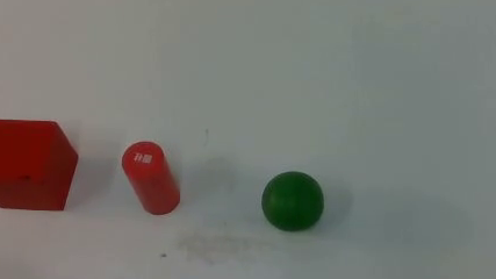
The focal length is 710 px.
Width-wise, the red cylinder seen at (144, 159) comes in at 1.0 inches.
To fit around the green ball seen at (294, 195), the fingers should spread 1.7 inches.
